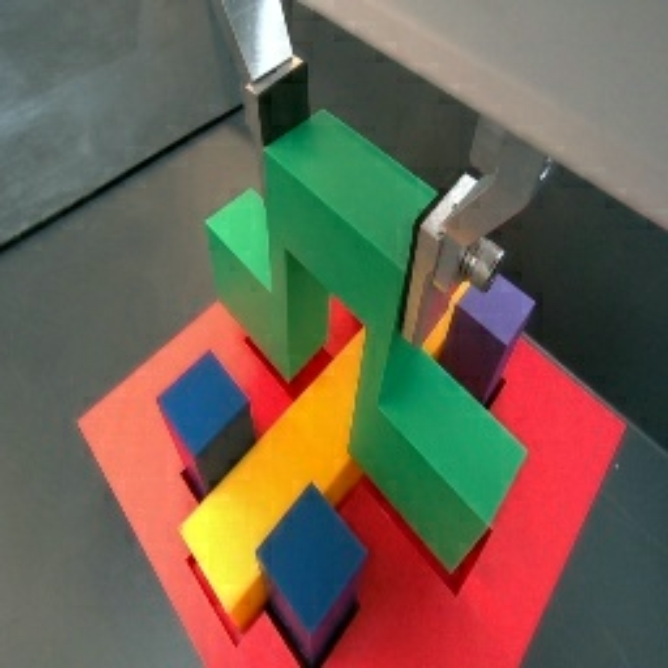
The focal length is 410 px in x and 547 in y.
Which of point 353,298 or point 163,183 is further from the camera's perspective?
point 163,183

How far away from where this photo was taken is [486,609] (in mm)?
192

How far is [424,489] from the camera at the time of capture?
0.531ft

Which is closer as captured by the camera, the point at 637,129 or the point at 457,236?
the point at 637,129

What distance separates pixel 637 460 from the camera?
28.6cm

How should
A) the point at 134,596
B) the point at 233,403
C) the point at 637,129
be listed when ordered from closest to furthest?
1. the point at 637,129
2. the point at 233,403
3. the point at 134,596

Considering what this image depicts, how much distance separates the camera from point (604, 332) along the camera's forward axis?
11.56 inches

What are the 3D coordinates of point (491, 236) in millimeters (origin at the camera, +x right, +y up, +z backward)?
(136, 60, -333)

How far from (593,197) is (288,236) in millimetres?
228

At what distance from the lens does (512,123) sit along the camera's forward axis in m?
0.07

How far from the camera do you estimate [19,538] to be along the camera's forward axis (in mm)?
256

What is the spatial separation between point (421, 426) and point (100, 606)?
0.21 meters

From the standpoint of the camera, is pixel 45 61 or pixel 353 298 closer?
pixel 353 298

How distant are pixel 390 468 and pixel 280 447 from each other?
55 mm

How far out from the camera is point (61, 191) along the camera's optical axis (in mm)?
393

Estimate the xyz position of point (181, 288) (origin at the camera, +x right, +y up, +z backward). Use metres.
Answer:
(-0.127, 0.030, -0.356)

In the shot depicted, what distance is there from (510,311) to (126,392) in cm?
22.0

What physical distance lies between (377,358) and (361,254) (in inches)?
1.28

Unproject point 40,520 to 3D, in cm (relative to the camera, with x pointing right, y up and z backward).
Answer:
(-18.6, -9.1, -26.1)

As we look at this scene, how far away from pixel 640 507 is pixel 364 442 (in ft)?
0.72

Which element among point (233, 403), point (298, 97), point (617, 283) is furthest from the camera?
point (617, 283)

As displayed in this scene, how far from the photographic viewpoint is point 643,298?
0.27m

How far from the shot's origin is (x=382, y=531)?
20.8 cm
